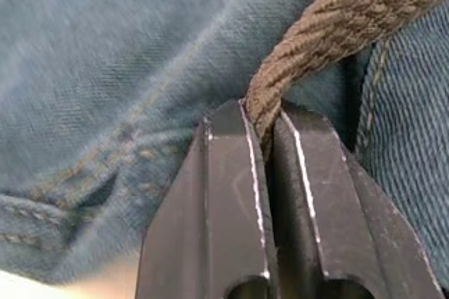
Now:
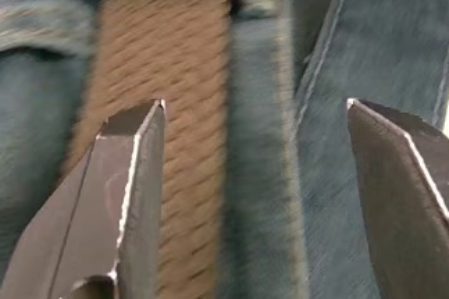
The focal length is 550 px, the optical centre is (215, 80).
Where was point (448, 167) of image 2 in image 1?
on the gripper
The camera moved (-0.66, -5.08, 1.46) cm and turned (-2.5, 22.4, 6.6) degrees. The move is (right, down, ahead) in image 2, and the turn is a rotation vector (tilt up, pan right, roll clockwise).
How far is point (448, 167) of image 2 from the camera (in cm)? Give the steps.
Same point in image 1: it moves with the camera, so can't triangulate
Estimated depth ≈ 7.1 cm
